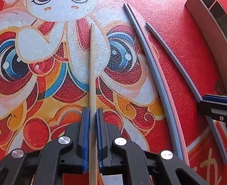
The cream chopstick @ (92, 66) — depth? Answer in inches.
5.8
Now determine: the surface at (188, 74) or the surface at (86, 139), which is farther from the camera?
surface at (188, 74)
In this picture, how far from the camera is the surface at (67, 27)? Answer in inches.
6.1
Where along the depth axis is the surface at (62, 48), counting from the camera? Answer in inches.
5.8
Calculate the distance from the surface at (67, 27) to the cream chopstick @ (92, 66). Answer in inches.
2.3
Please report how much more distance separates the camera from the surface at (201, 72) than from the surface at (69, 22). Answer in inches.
1.1
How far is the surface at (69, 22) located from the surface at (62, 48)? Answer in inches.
1.5
